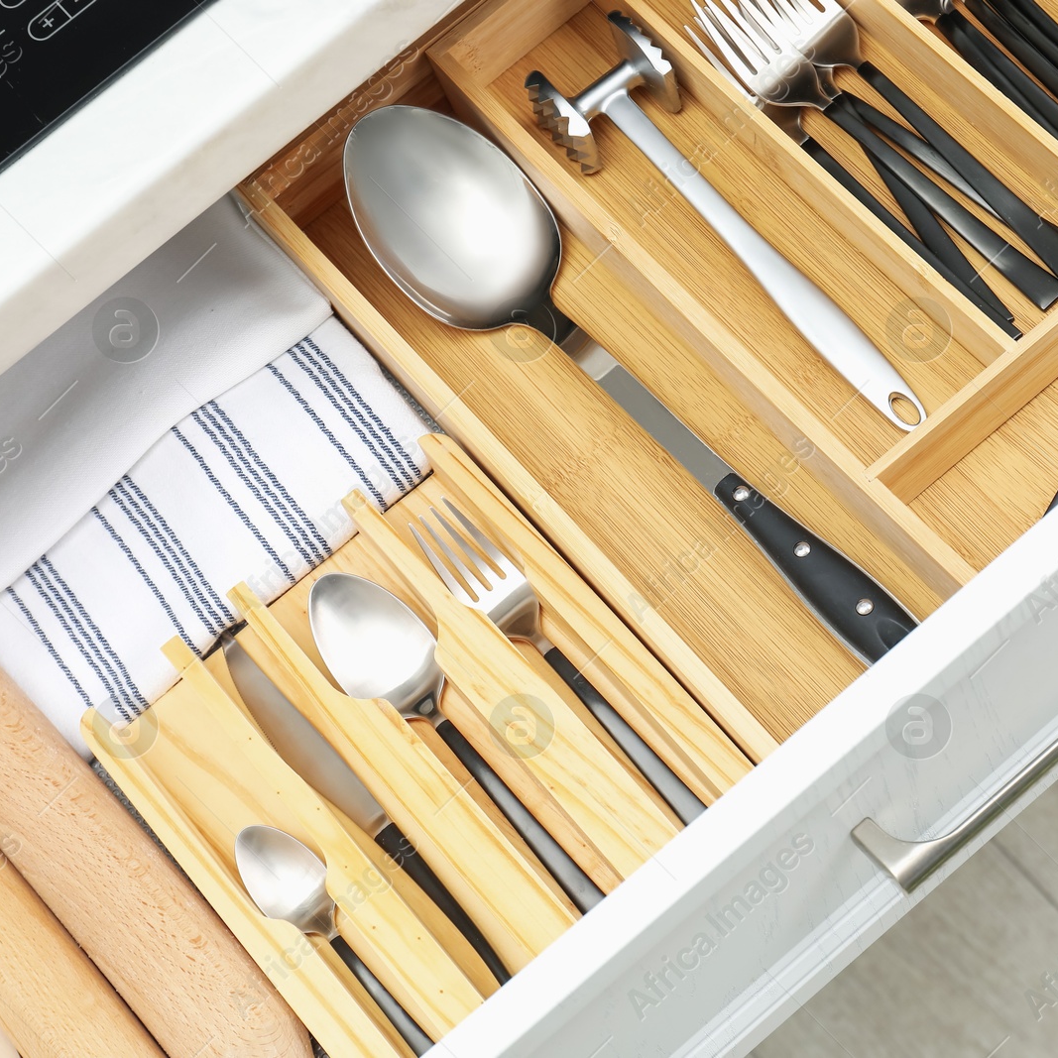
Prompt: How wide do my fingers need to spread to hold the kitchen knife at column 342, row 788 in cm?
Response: 1.6 centimetres

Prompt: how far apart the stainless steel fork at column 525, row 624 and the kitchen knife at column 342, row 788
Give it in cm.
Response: 11.2 centimetres

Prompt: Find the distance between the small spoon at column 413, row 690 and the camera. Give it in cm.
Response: 92.8 centimetres

